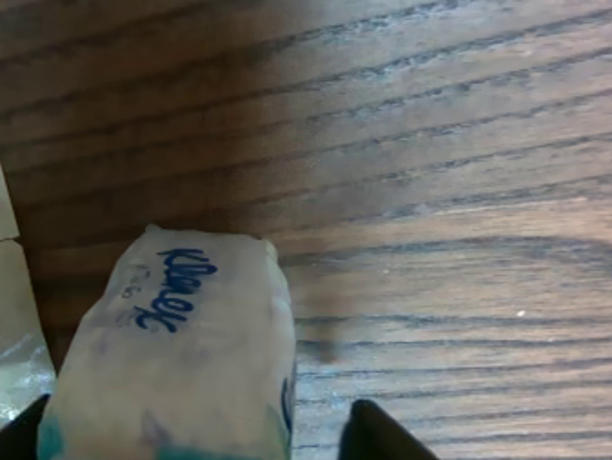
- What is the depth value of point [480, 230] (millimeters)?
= 105
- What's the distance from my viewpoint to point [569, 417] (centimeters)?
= 12.1
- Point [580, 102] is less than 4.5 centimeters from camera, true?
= No
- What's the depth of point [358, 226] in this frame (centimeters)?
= 10.2
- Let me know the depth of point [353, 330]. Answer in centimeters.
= 10.9
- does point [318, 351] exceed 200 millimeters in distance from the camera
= No
